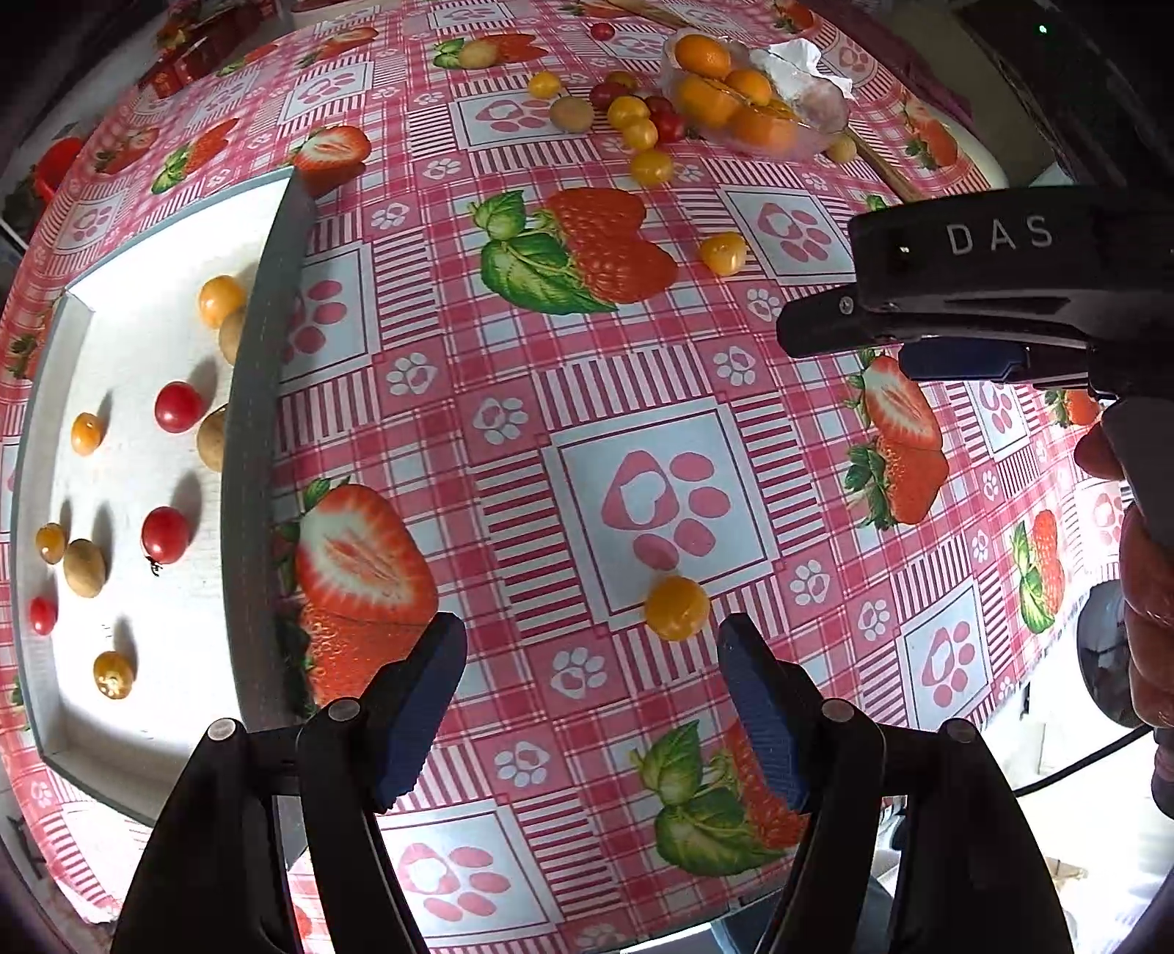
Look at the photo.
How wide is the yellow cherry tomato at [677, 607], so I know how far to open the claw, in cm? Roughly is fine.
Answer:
Around 2 centimeters, I'd say.
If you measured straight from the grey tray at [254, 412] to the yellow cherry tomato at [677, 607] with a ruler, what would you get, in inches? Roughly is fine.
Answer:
Around 7 inches.
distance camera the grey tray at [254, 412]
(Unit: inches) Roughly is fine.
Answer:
About 5 inches.
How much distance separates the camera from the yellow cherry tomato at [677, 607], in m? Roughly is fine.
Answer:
Approximately 0.14 meters.
